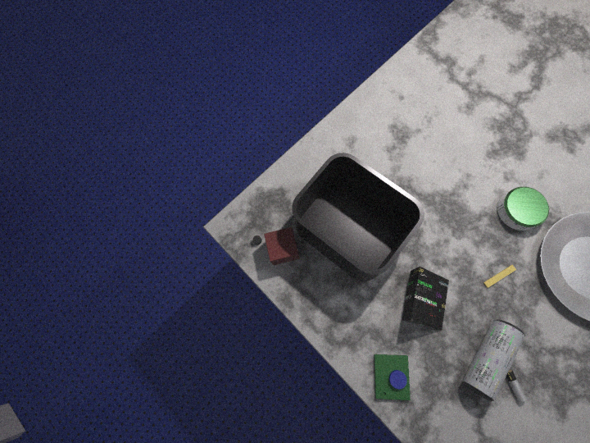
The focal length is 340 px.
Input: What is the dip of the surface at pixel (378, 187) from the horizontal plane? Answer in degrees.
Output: 90
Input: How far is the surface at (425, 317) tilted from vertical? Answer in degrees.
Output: 50
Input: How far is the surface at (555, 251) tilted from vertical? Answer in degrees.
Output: 68
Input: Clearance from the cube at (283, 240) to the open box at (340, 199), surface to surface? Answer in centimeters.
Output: 0.9
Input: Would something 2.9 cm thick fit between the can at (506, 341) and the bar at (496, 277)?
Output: Yes
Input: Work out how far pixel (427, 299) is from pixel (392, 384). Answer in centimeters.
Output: 16.5
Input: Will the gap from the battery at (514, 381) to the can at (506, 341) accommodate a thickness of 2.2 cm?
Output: No
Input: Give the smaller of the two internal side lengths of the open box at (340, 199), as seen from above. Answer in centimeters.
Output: 14.7
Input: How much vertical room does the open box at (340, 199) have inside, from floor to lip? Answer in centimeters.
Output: 11.3
